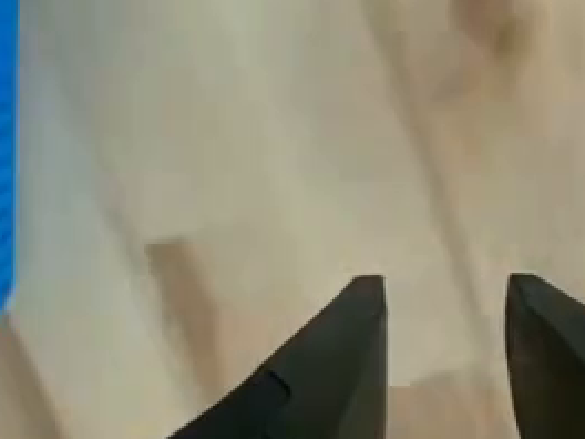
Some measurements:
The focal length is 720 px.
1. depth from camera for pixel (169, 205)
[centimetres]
Its depth is about 20.6 cm.
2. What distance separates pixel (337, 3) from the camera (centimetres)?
Close to 18.6 cm.
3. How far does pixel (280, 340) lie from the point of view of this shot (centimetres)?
The depth is 21.4 cm.
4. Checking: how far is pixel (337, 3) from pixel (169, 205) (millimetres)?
About 72 mm apart.
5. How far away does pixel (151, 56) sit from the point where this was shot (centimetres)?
Depth: 19.5 cm.
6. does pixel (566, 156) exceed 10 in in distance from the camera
no
